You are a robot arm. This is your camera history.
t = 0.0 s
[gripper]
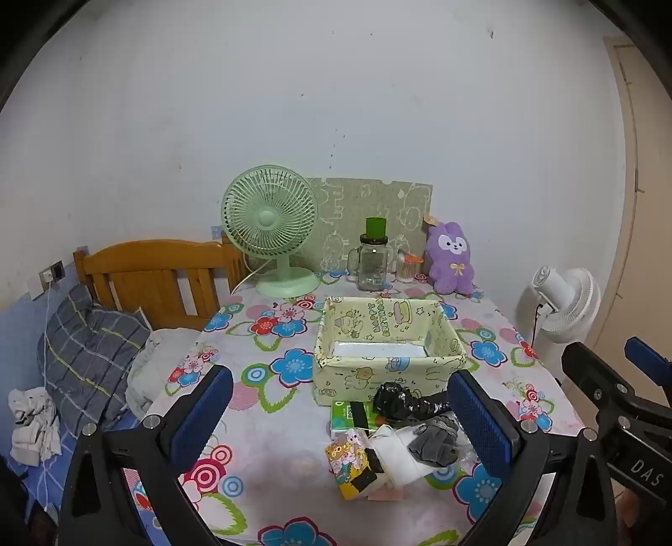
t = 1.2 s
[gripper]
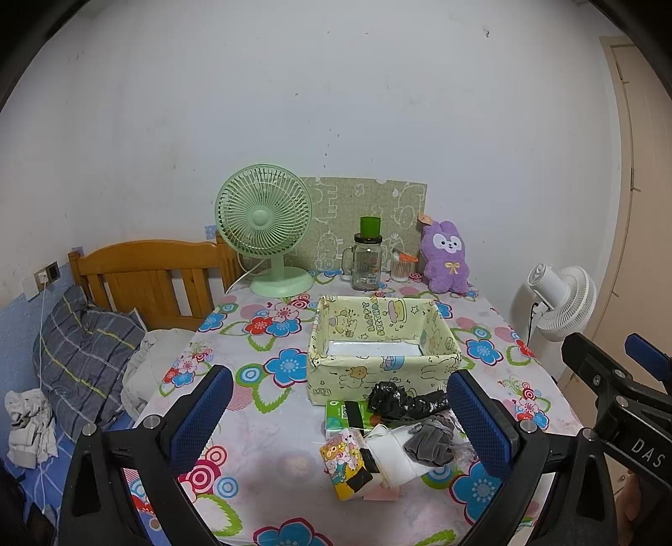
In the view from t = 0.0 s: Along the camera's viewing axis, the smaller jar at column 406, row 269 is 28.2 inches out.
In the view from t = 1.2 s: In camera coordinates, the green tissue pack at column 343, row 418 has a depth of 11.6 inches.
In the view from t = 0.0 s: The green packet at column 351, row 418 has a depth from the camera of 11.7 inches.
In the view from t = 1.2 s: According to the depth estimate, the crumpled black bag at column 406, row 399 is 11.0 inches from the camera.
